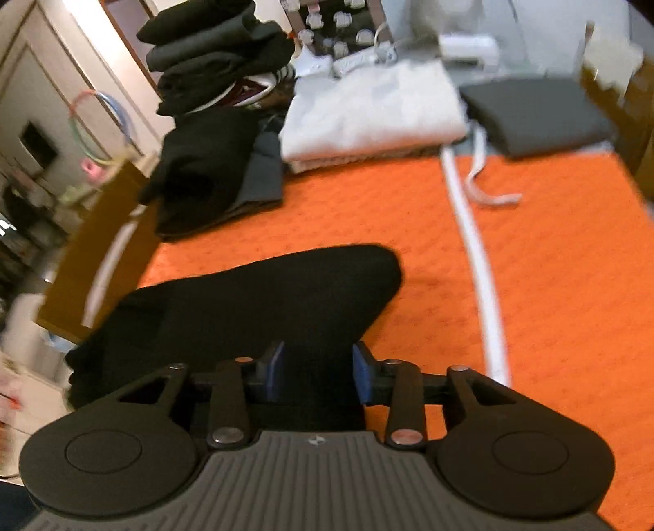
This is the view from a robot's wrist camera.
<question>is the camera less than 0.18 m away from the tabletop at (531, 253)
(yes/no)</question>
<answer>no</answer>
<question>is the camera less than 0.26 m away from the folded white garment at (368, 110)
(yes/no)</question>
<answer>no</answer>
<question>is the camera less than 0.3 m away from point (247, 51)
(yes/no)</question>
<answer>no</answer>
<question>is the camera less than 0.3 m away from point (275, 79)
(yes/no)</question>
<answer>no</answer>
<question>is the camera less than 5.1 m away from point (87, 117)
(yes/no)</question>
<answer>yes</answer>
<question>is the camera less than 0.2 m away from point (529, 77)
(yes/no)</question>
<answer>no</answer>
